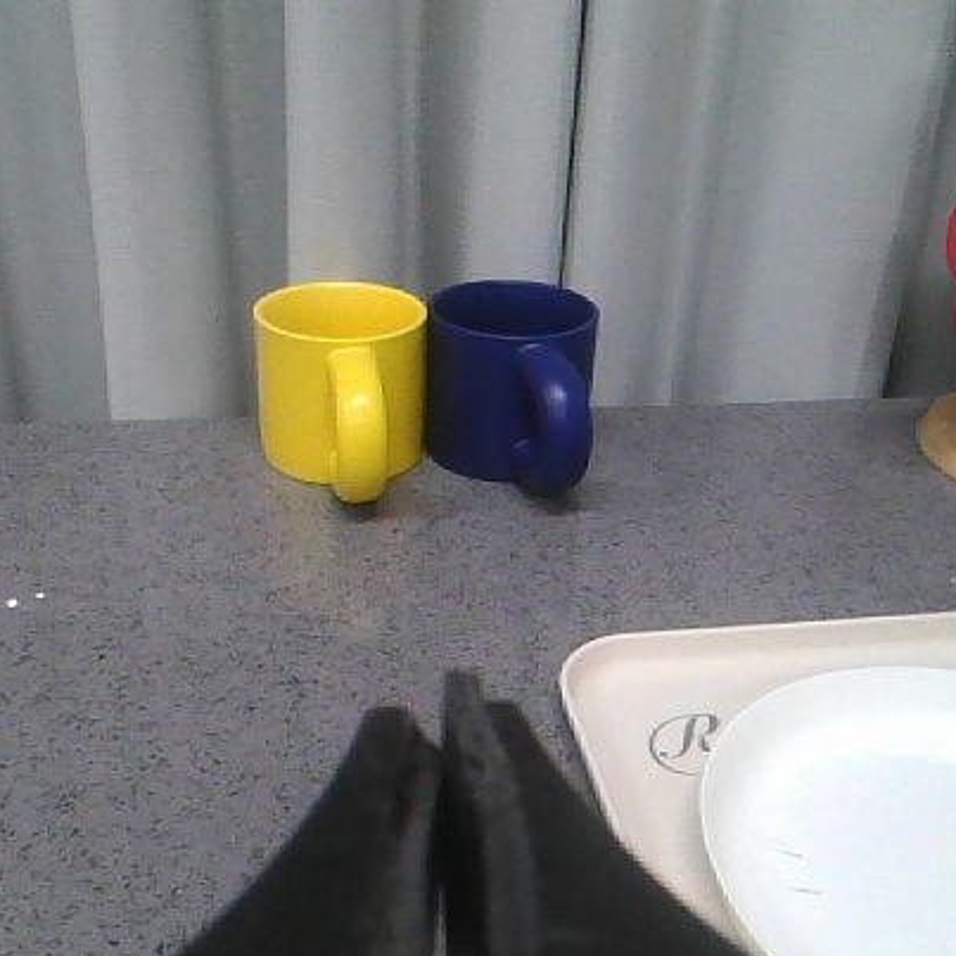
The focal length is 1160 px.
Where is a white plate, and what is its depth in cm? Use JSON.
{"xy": [952, 852], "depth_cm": 38.1}
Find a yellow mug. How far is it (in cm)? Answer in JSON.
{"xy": [335, 342], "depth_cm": 56.1}
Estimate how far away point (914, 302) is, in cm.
70.2
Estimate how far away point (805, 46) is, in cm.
60.1
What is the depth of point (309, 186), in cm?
61.2
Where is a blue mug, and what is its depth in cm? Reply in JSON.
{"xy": [511, 342], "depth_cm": 56.7}
